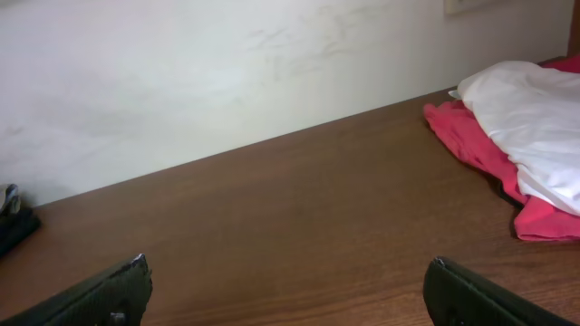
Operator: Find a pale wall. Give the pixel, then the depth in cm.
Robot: (181, 81), 56.9 centimetres
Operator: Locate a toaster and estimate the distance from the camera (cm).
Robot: not in view
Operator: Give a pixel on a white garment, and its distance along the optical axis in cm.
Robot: (535, 118), 37.9 centimetres
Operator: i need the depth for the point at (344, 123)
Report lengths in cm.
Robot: 59.2 centimetres
